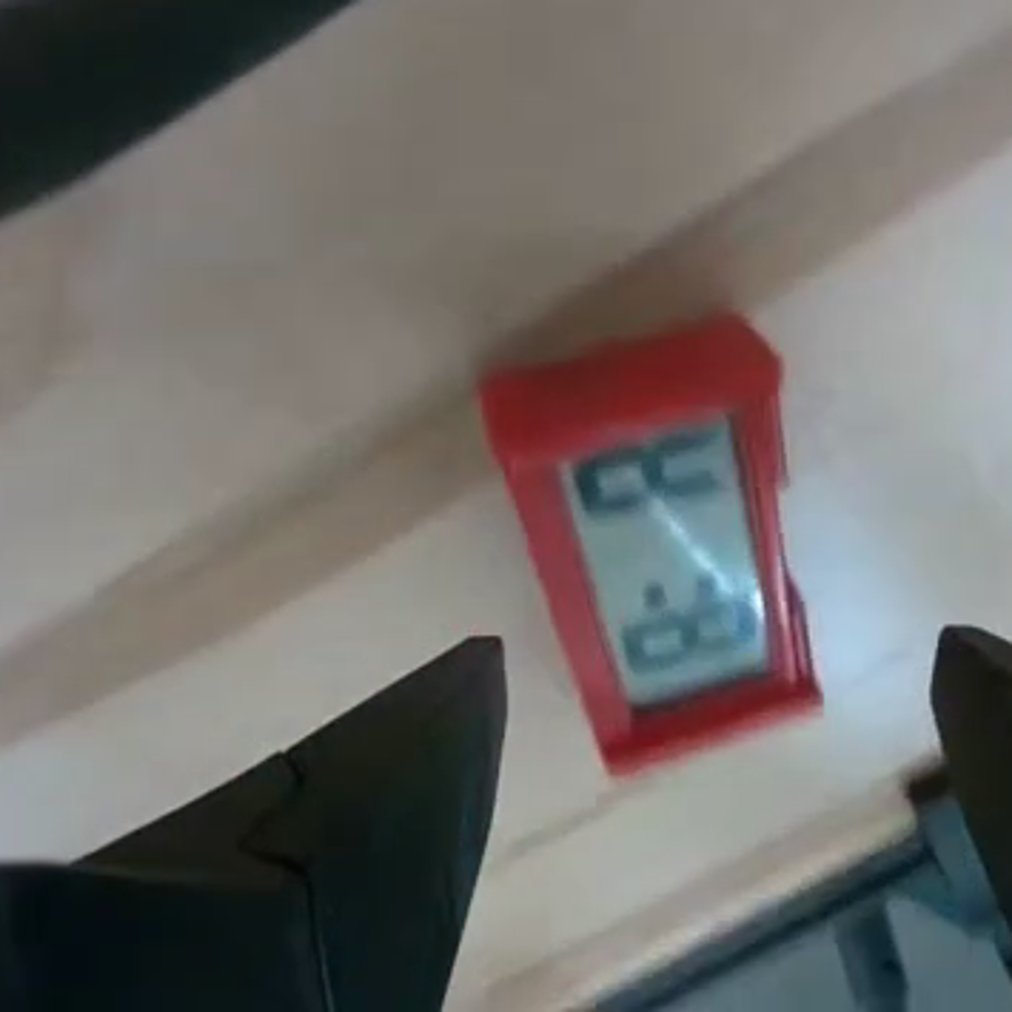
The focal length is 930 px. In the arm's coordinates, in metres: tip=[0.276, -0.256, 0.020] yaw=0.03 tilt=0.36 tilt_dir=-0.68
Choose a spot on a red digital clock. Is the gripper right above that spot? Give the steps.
Red digital clock: at (637, 426)
Spot straight below the gripper: (680, 566)
Offset right in the image ≈ -0.006 m
Offset up in the image ≈ 0.023 m
Image right, in the arm's axes = (cos(yaw), sin(yaw)) = (cos(0.03), sin(0.03)) = (1.000, 0.030)
Image up, in the arm's axes = (-sin(yaw), cos(yaw)) = (-0.030, 1.000)
Move = offset right × image right + offset up × image up = -0.006 × (1.000, 0.030) + 0.023 × (-0.030, 1.000) = (-0.007, 0.023) m
Target = tip + move = (0.276, -0.256) + (-0.007, 0.023) = (0.269, -0.233) m
Length of the move = √((-0.007)² + 0.023²) = 0.024 m
Lined up (within 0.02 m)? 0.024 ≥ 0.02, so no
